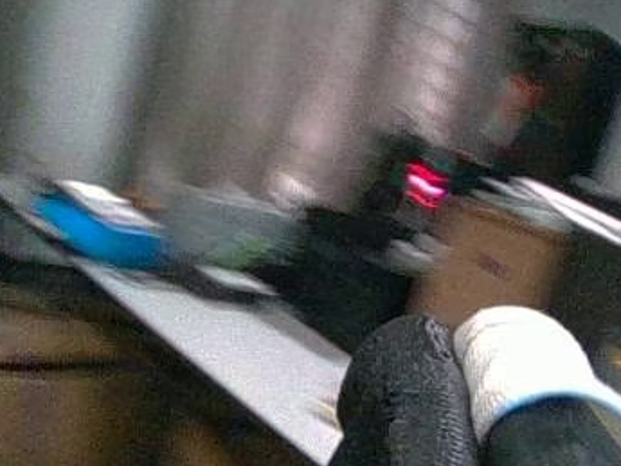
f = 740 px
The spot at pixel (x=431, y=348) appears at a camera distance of 8.0 centimetres.
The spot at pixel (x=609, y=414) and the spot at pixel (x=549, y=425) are 0.7 centimetres apart.
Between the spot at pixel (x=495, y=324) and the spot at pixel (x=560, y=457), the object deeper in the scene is the spot at pixel (x=495, y=324).
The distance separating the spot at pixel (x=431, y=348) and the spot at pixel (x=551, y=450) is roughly 2.0 centimetres.
